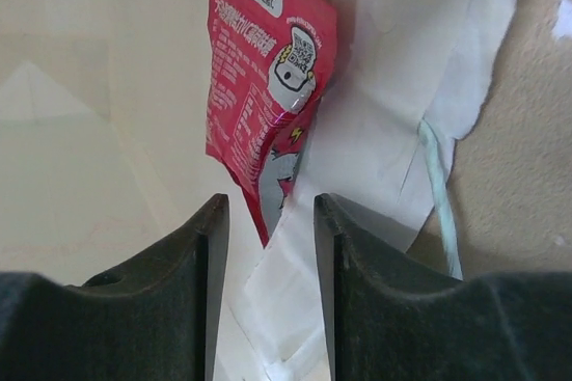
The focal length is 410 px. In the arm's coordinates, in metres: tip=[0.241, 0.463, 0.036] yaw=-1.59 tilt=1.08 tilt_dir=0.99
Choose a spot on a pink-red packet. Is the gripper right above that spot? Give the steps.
Pink-red packet: at (271, 25)
Spot straight below the gripper: (271, 203)
Error right in the image ~ 0.008 m
Error up in the image ~ 0.063 m
Image right, in the arm's axes = (cos(yaw), sin(yaw)) = (cos(-1.59), sin(-1.59)) = (-0.019, -1.000)
Image up, in the arm's axes = (-sin(yaw), cos(yaw)) = (1.000, -0.019)
Move = error right * image right + error up * image up = 0.008 * (-0.019, -1.000) + 0.063 * (1.000, -0.019) = (0.063, -0.009) m
Goal = tip + move = (0.241, 0.463) + (0.063, -0.009) = (0.304, 0.454) m
Length of the move = sqrt(0.063**2 + (-0.009)**2) = 0.064 m
Lined up (within 0.02 m)? 0.064 >= 0.02, so no
